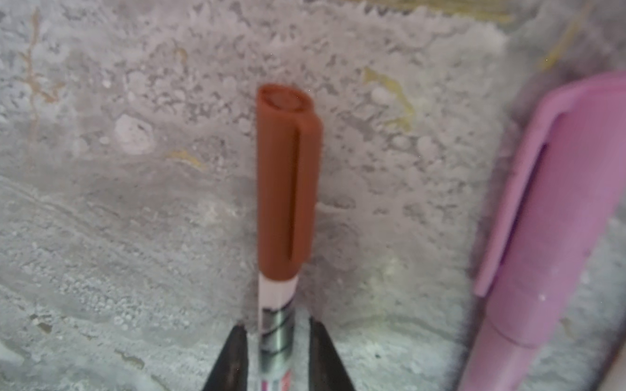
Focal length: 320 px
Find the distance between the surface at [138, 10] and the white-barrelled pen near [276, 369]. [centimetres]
They're about 9.6 cm apart.
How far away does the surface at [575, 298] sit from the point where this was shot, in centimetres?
Depth: 9.3 cm.
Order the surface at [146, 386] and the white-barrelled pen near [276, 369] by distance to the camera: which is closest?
The white-barrelled pen near [276, 369] is the nearer one.
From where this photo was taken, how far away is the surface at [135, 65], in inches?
It's about 2.7 in away.
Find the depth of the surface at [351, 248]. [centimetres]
Estimated at 8.8 cm.
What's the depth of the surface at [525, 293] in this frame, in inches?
Roughly 3.2 in from the viewpoint.
